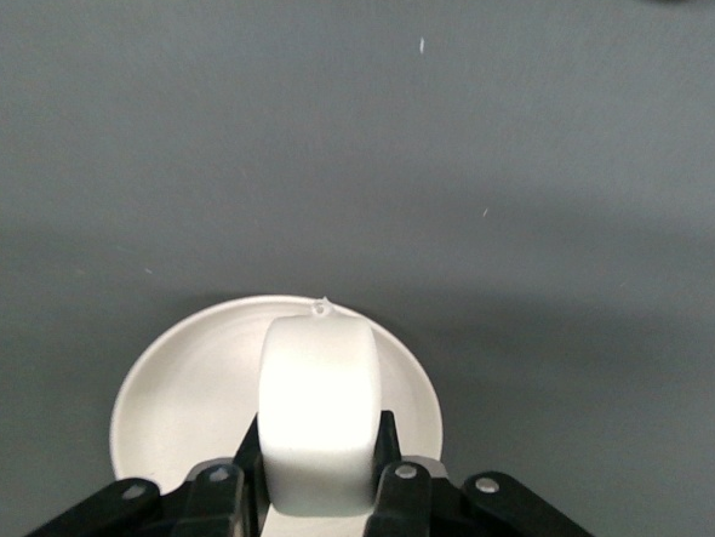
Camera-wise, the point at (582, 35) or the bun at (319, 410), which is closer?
bun at (319, 410)
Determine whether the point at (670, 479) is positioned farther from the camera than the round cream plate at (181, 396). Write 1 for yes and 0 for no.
1
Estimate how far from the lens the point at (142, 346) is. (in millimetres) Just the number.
294
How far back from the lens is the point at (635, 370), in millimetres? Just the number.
327
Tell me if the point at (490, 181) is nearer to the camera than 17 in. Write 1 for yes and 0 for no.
1
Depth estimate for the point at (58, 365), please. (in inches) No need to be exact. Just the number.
11
